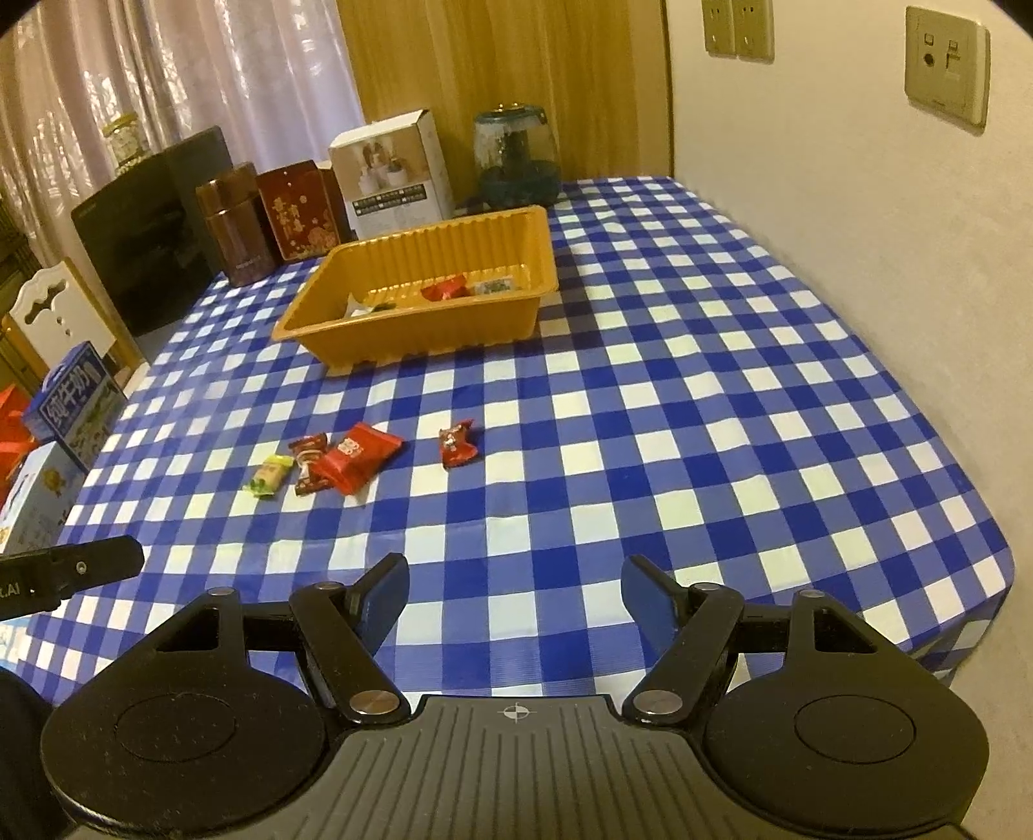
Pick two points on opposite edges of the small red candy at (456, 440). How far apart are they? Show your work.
Actual size ≈ 3.0 cm
Edge pixels: (453, 425), (462, 465)
Size in the image = √((462 - 453)² + (465 - 425)²) = 41 px
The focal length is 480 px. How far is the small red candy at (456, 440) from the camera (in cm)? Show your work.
Depth = focal length × actual size / size in the image = 480 × 3.0 / 41 = 35.1 cm
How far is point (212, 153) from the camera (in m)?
0.79
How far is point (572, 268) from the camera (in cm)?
52.7
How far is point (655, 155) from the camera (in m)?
0.71
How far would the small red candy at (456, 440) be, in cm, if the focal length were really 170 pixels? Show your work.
Depth = focal length × actual size / size in the image = 170 × 3.0 / 41 = 12.4 cm
